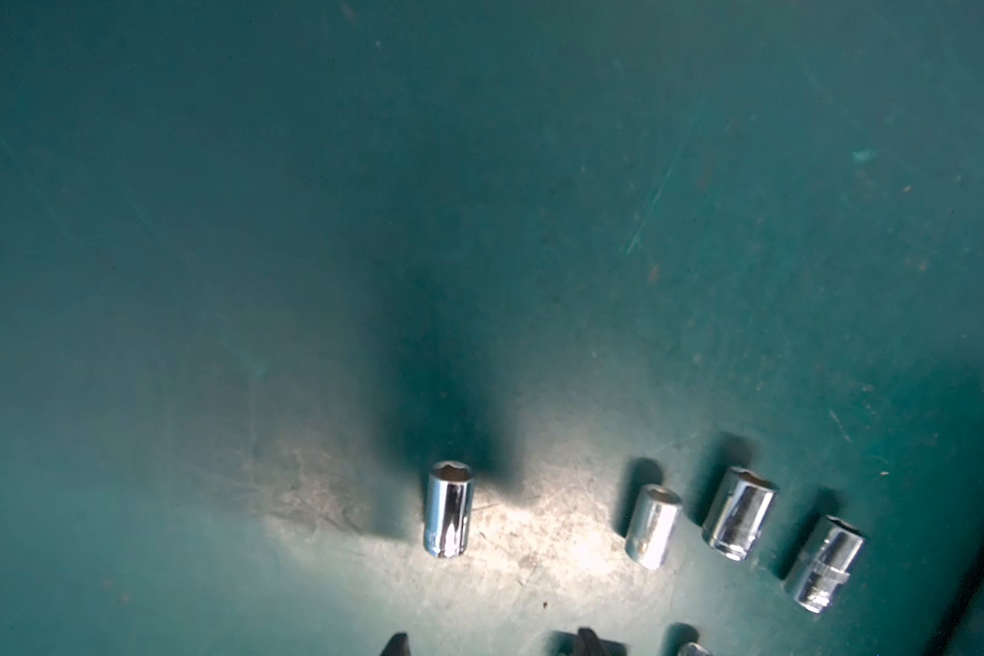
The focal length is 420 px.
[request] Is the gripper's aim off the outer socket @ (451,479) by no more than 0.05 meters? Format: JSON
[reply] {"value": true}
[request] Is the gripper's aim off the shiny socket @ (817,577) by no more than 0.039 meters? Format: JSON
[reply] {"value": false}
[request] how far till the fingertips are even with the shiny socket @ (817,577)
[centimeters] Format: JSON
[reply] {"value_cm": 2.4}
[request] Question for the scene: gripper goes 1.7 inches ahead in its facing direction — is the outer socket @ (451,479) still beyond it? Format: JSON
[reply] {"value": false}
